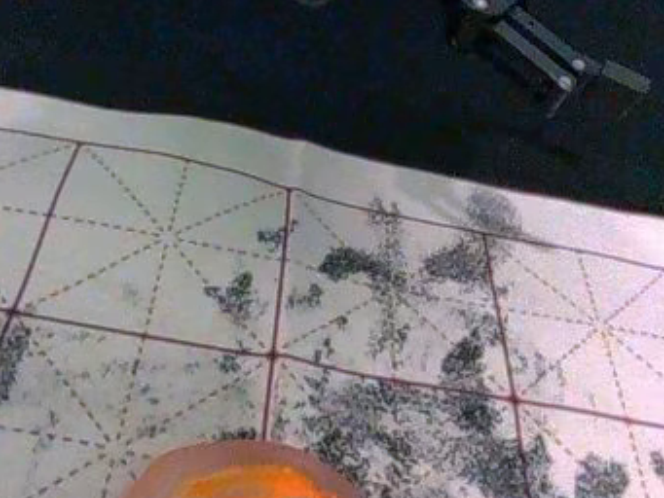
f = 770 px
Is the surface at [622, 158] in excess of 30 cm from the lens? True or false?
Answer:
True.
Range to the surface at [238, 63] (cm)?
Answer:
43.5 cm.
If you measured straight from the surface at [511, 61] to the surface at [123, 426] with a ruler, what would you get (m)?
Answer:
0.192 m.
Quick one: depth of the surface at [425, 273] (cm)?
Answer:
35.0 cm.
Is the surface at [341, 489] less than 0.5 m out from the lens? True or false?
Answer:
True.
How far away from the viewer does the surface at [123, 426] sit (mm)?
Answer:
258 mm.
